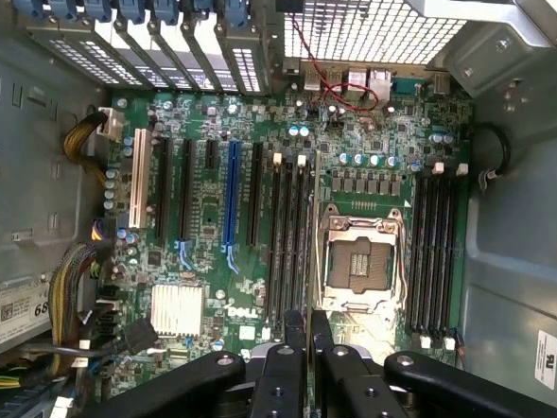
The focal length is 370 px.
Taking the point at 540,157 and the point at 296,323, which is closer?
the point at 296,323

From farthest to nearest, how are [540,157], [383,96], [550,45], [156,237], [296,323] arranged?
[156,237] > [383,96] > [540,157] > [550,45] > [296,323]

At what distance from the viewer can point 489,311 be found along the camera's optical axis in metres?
0.28

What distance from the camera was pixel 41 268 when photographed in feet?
0.86

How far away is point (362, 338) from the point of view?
32.6cm

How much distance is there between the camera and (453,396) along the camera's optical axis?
0.09 metres

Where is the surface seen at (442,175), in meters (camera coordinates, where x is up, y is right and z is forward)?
(0.029, 0.139, 0.317)

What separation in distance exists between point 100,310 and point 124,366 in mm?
58

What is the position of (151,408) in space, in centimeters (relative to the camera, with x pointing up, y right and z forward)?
(-4.3, -2.7, 7.9)

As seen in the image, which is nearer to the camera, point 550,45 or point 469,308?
point 550,45

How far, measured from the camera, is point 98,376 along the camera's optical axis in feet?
1.04

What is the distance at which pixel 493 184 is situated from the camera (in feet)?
0.98

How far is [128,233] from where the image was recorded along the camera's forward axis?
1.082ft

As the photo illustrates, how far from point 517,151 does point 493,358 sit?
15.3cm

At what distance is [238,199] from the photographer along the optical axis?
33.1cm

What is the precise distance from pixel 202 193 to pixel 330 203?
11.4cm

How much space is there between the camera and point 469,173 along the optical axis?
0.33 metres

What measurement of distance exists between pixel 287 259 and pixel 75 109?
212 millimetres

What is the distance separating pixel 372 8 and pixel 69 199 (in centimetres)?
25.8

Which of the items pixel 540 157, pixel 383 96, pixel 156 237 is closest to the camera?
pixel 540 157

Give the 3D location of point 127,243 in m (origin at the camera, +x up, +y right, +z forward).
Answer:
(-0.031, -0.135, 0.330)

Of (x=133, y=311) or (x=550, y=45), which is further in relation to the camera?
(x=133, y=311)

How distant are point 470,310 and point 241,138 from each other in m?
0.24
